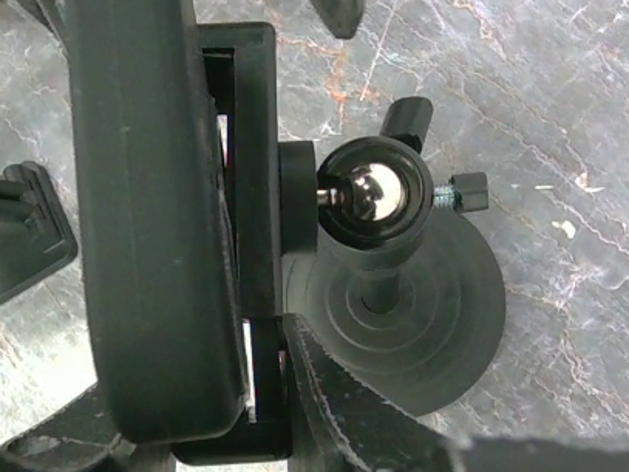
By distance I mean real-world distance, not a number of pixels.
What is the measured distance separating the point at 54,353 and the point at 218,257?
0.958 ft

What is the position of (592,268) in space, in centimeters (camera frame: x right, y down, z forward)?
(12.9, 1.5, 29.7)

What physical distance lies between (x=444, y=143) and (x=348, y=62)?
0.231ft

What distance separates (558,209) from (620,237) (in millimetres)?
29

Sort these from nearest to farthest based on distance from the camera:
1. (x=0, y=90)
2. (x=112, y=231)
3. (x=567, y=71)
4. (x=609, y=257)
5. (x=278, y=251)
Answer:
(x=112, y=231), (x=278, y=251), (x=609, y=257), (x=567, y=71), (x=0, y=90)

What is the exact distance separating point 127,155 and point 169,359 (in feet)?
0.076

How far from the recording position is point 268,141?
4.85 inches

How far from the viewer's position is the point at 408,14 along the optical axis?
13.51 inches

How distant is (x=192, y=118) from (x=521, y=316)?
0.845ft

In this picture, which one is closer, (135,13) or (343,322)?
(135,13)

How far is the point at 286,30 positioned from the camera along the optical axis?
1.153 feet

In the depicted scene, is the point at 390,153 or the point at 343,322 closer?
the point at 390,153

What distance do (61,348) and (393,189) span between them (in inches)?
9.98

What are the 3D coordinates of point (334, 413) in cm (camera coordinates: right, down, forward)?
(0.3, 2.6, 8.9)

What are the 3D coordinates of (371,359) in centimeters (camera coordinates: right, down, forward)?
(2.7, 5.9, 29.4)

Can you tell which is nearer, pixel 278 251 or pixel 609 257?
pixel 278 251

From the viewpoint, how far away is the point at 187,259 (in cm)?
6.6

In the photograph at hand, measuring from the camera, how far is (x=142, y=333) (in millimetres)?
65

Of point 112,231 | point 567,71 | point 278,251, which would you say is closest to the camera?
point 112,231

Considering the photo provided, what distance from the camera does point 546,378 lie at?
288 mm

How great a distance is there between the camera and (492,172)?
31.5cm

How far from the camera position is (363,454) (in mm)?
71

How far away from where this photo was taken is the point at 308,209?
0.429ft
